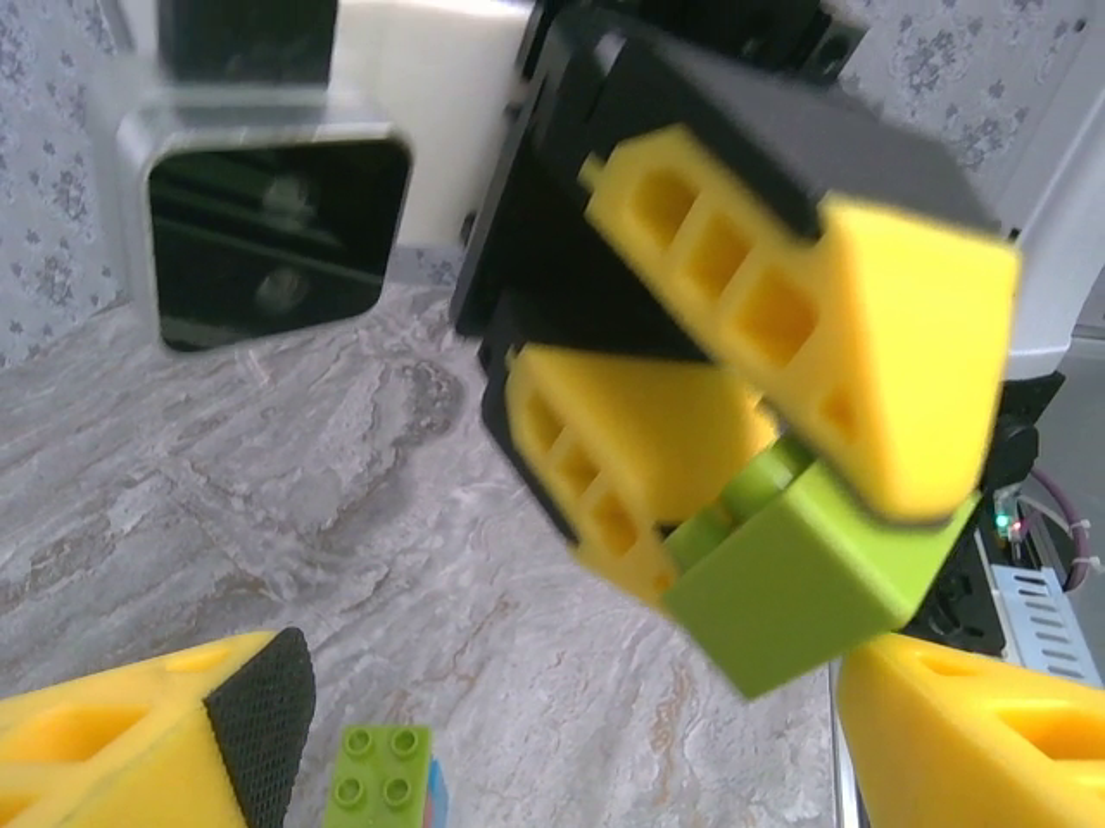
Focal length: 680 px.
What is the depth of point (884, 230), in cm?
7.7
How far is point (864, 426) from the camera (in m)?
0.08
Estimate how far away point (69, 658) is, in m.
0.38
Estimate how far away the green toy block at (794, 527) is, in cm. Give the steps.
Real size ≈ 2.5 cm
Edges: (743, 470), (887, 630)
Apparent size = √((887 − 743)² + (630 − 470)²) = 215 px
Depth = focal length × real size ÷ apparent size = 680 × 2.5 ÷ 215 = 7.9 cm
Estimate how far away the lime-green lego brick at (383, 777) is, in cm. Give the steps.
Real size ≈ 3.2 cm
Edges: (334, 777), (429, 777)
Apparent size = 429 − 334 = 95 px
Depth = focal length × real size ÷ apparent size = 680 × 3.2 ÷ 95 = 22.9 cm
